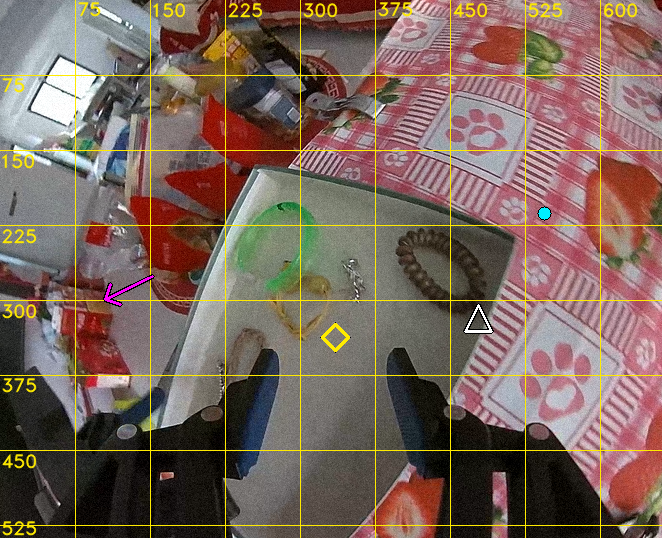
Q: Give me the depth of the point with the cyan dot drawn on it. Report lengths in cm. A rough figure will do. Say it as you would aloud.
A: Fifteen centimetres.
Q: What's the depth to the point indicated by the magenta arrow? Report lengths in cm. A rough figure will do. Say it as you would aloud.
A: One hundred ninety-one centimetres.
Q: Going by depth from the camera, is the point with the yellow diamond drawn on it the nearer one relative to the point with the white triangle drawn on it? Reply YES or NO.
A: NO.
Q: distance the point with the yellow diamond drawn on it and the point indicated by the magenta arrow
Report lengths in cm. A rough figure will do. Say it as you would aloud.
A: Two hundred fifty-two centimetres.
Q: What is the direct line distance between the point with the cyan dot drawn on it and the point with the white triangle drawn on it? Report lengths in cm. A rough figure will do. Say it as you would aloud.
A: Eight centimetres.
